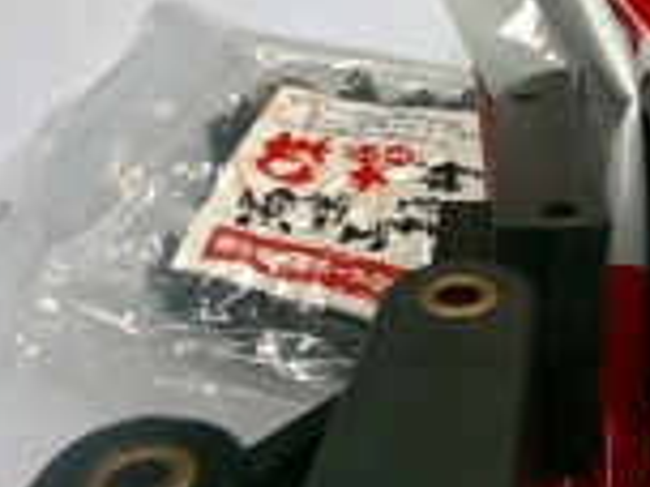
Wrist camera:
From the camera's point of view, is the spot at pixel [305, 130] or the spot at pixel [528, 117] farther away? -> The spot at pixel [305, 130].
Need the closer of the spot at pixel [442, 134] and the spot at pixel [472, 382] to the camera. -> The spot at pixel [472, 382].
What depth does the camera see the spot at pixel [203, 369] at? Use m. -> 0.259 m.
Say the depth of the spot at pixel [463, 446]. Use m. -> 0.062 m.
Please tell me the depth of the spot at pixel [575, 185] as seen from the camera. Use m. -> 0.089 m.
